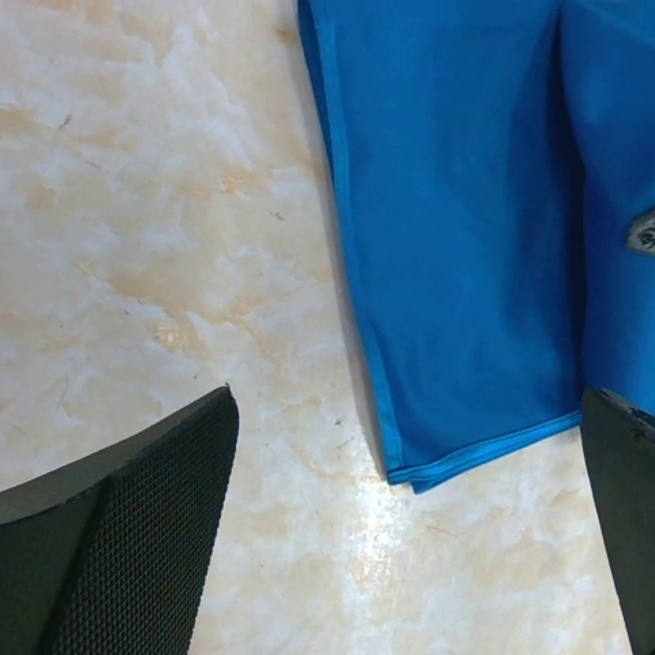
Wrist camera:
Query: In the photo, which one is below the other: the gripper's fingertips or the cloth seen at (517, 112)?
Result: the gripper's fingertips
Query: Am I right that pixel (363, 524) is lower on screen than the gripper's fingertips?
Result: yes
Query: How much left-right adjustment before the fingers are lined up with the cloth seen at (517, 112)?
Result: 5.8 cm right
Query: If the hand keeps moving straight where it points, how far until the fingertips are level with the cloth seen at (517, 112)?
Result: 21.4 cm
